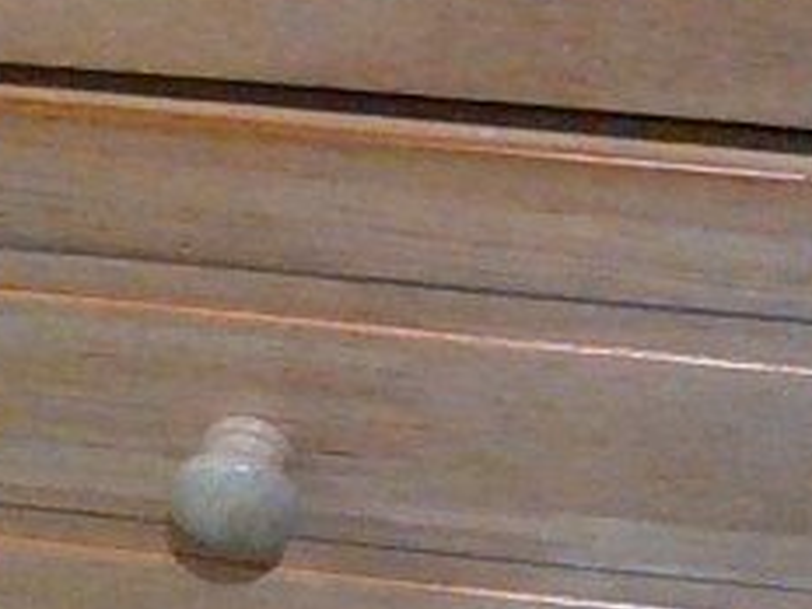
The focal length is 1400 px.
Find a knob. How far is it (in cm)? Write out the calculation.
Location: (229, 488)
Edges: (169, 497), (299, 497)
Size in the image = 299 - 169 = 130 px
True size ≈ 2.7 cm
Depth = focal length · true size / size in the image = 1400 · 2.7 / 130 = 29.1 cm
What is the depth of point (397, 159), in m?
0.23
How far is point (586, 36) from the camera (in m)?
0.21
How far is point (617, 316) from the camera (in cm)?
24.9
